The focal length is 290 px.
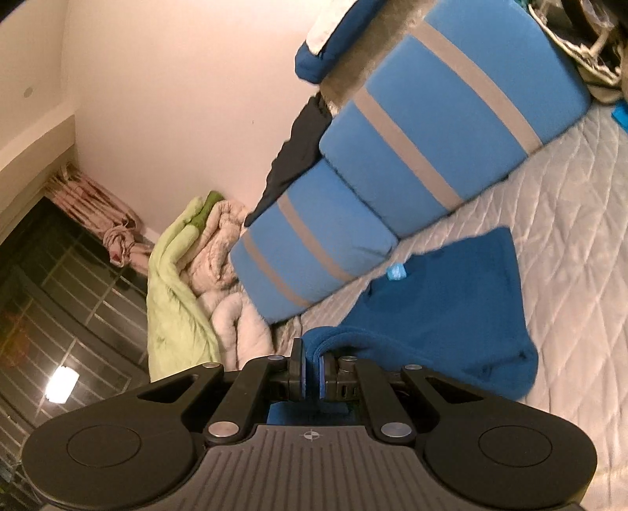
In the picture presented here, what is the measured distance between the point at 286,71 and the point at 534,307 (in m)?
0.922

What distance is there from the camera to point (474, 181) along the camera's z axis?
0.491 m

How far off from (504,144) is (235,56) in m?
0.866

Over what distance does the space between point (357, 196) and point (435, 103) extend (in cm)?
30.8

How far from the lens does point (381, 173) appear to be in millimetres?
597

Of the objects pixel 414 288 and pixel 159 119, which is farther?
pixel 159 119

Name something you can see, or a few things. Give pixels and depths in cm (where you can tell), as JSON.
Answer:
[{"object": "dark blue fleece garment", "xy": [443, 298], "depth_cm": 45.8}, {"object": "quilted bed", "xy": [569, 220]}]

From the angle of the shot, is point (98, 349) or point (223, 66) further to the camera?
point (98, 349)

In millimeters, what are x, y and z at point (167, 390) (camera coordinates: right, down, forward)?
(-40, 33, 72)

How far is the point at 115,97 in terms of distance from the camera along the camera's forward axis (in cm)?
98.7

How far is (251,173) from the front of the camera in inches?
45.59

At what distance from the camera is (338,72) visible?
1.915 feet

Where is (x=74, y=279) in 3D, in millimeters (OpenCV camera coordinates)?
(-1643, 34, 1564)

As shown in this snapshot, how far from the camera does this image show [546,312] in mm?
264

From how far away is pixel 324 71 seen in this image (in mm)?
549

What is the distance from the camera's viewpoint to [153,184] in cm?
136.6

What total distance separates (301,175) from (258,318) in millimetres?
524

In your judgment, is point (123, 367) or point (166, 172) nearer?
point (166, 172)
